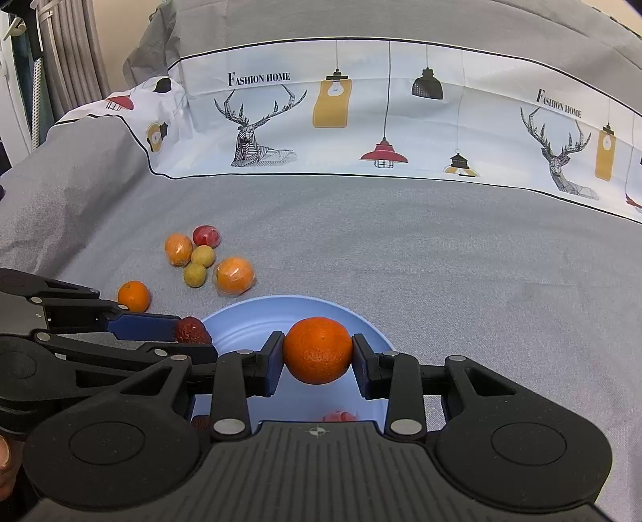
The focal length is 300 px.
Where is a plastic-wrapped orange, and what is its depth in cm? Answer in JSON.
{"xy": [235, 278], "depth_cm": 28.7}
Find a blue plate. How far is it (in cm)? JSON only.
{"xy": [244, 325], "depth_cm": 25.9}
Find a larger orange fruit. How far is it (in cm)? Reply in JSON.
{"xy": [317, 347], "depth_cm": 12.5}
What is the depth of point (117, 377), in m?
0.093
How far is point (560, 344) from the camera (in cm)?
22.4
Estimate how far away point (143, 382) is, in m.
0.071
